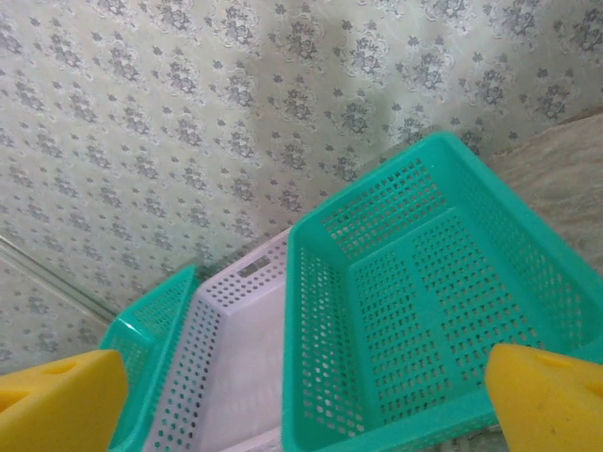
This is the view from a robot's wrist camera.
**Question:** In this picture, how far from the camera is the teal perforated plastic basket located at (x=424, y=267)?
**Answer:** 472 mm

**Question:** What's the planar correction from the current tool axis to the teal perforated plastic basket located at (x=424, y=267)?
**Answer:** right: 156 mm, then down: 177 mm

